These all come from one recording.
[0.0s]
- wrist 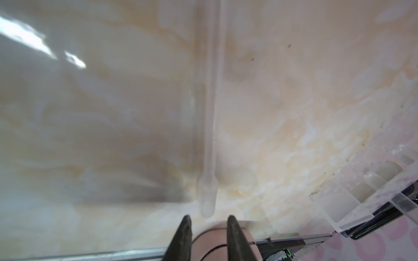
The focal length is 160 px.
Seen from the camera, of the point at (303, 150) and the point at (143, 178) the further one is the point at (303, 150).
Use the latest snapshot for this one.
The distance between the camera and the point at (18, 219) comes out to seventy millimetres.
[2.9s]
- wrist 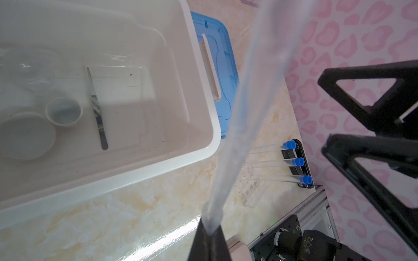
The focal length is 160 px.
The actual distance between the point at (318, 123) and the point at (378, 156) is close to six hundred forty-eight millimetres.
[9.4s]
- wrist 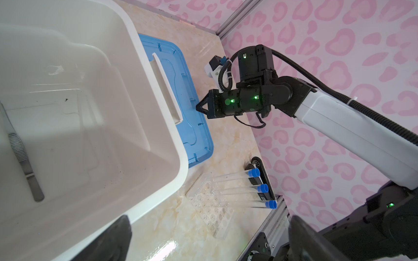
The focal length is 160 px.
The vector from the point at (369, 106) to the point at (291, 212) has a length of four hundred sixty millimetres.
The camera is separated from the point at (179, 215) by three hundred sixty-eight millimetres.
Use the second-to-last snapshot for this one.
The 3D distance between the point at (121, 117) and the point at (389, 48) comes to seven hundred twenty-two millimetres.
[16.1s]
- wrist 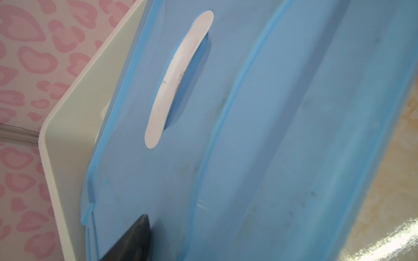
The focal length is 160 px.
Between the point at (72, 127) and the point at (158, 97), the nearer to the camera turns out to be the point at (158, 97).
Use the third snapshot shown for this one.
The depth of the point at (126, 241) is ninety millimetres.
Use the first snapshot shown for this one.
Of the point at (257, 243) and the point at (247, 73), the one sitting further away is the point at (257, 243).
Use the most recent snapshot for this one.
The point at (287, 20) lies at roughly seventy-two millimetres from the camera.
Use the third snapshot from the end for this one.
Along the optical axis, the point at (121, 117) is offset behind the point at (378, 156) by two hundred thirty-eight millimetres.
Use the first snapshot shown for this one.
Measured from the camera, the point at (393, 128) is one hundred fifty-two millimetres away.
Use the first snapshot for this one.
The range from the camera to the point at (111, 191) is seventy-nine millimetres.
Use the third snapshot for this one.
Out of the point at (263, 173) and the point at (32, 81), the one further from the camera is the point at (263, 173).
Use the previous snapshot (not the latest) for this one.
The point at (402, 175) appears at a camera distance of two hundred twenty-six millimetres.
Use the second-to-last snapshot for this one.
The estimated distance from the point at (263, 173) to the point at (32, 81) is six hundred two millimetres.
